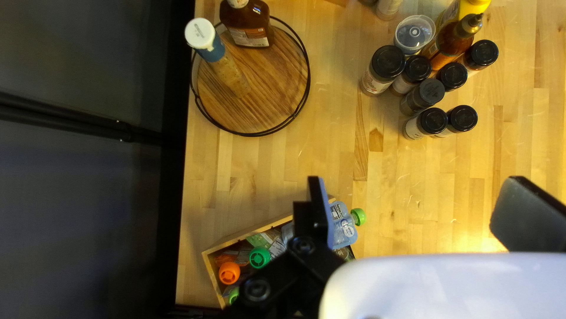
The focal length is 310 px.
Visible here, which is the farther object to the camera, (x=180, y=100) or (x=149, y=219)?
(x=180, y=100)

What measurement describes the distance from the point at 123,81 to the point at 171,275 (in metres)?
0.570

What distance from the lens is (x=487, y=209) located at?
0.604 m

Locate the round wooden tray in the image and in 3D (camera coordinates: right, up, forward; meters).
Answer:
(268, 112), at (-0.026, 0.107, 0.624)

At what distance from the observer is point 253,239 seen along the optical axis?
53.8 cm

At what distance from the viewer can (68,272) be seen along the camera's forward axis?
1.839 ft

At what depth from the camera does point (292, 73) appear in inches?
24.48

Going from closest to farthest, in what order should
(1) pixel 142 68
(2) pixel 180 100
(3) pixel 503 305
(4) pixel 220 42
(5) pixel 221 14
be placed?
1. (3) pixel 503 305
2. (4) pixel 220 42
3. (5) pixel 221 14
4. (1) pixel 142 68
5. (2) pixel 180 100

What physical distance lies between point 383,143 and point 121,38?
0.616 m

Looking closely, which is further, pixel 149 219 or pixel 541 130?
pixel 149 219

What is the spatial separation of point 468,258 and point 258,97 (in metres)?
0.577

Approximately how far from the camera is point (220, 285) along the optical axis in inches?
21.04

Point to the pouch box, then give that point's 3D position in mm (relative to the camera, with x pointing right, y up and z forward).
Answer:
(211, 274), at (-120, -187, 531)

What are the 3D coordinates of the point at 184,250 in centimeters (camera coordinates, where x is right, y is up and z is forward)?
(-20.6, -18.0, 65.6)

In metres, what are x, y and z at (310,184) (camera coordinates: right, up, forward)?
(0.013, -0.008, 0.134)

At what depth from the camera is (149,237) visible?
2.682 feet

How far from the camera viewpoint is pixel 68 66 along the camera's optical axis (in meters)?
0.560

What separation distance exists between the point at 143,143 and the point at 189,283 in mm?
363

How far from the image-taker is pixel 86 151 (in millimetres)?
598
